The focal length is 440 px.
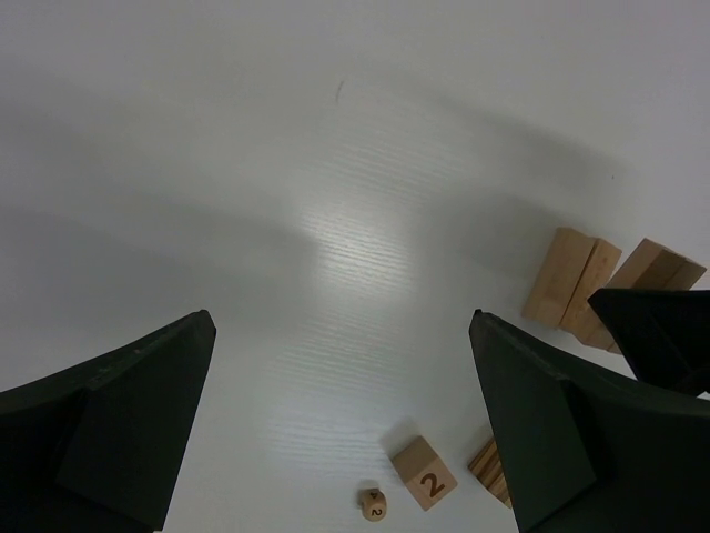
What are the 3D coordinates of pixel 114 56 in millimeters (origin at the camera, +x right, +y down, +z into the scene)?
(-137, -118, 241)

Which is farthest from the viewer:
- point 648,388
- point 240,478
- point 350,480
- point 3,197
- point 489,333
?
point 350,480

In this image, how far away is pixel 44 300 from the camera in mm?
247

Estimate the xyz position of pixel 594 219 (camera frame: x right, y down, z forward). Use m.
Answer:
(0.185, -0.038, 0.339)

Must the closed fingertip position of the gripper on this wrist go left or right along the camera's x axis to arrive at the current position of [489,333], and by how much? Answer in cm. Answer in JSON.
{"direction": "right", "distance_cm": 4.6}

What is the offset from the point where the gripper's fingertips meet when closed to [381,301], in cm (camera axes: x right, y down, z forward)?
(2.2, 0.5, 15.2)

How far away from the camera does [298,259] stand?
283 mm

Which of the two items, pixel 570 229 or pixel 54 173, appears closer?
pixel 54 173

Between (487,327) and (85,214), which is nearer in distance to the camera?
(487,327)

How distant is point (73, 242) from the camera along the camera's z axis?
0.247m

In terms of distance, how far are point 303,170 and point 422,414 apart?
19.5 centimetres

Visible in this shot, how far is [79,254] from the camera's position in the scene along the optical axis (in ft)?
0.816

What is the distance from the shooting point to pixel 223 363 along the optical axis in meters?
0.278

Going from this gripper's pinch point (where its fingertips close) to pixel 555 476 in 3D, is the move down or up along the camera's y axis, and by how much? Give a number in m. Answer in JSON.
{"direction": "down", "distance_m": 0.024}

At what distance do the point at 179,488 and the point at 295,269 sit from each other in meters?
0.162

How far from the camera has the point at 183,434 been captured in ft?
0.416

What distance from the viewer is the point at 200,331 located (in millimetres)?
140

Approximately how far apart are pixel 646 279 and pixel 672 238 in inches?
5.54

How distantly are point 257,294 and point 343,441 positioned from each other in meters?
0.122

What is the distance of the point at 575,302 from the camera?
330 mm

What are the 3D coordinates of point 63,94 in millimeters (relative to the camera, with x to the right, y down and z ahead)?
(-163, -95, 237)

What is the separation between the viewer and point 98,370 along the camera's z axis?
9.4 centimetres

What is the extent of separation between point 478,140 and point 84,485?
0.958 feet

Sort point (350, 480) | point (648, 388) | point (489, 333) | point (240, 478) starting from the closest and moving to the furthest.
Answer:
point (648, 388)
point (489, 333)
point (240, 478)
point (350, 480)

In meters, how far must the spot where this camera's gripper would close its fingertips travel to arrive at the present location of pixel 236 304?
0.145

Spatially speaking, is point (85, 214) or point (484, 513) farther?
point (484, 513)

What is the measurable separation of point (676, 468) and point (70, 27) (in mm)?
309
